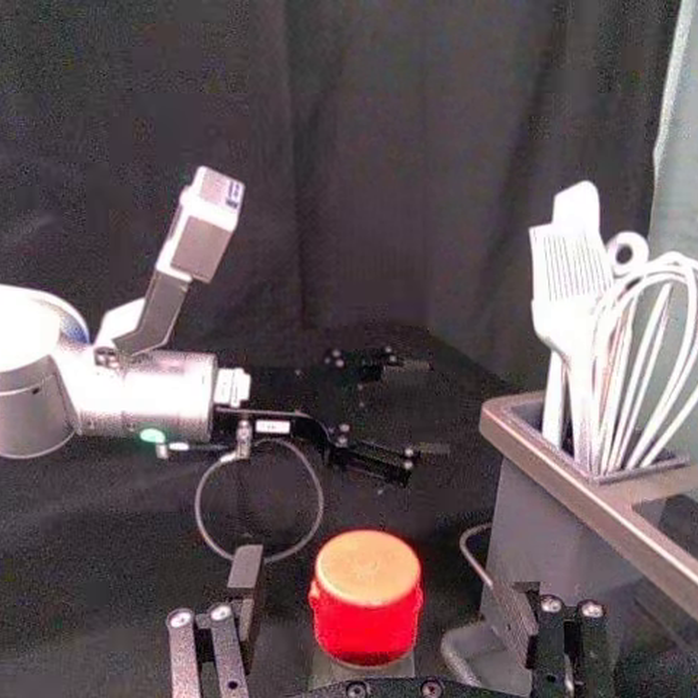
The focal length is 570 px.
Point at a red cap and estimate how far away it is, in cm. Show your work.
Position in the image: (365, 595)
Opposite edges: (310, 598), (422, 598)
Span in the image = 422 − 310 = 112 px
Physical span ≈ 3.0 cm
Distance from the camera = focal length × physical span / span in the image = 570 × 3.0 / 112 = 15.3 cm
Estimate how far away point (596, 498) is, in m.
0.205
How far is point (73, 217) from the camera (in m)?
0.708
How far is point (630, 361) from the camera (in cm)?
86.6
